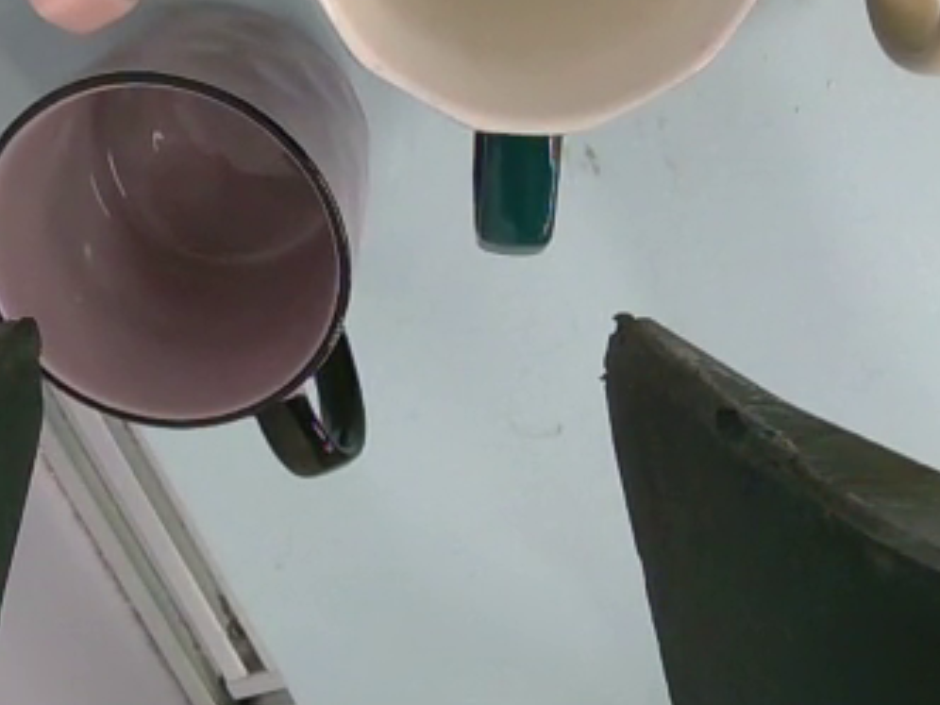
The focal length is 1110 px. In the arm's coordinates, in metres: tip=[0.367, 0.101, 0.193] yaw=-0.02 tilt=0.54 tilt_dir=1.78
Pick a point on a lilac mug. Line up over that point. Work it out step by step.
Lilac mug: pixel (174, 202)
Where the gripper would land: (417, 57)
Offset right in the image ≈ -0.073 m
Offset up in the image ≈ -0.045 m
Image right, in the arm's axes = (cos(yaw), sin(yaw)) = (cos(-0.02), sin(-0.02)) = (1.000, -0.020)
Image up, in the arm's axes = (-sin(yaw), cos(yaw)) = (0.020, 1.000)
Move = offset right × image right + offset up × image up = -0.073 × (1.000, -0.020) + (-0.045) × (0.020, 1.000) = (-0.074, -0.044) m
Goal = tip + move = (0.367, 0.101) + (-0.074, -0.044) = (0.293, 0.057) m
Length of the move = √((-0.074)² + (-0.044)²) = 0.086 m
Lined up already (within 0.02 m)? 0.086 ≥ 0.02, so no
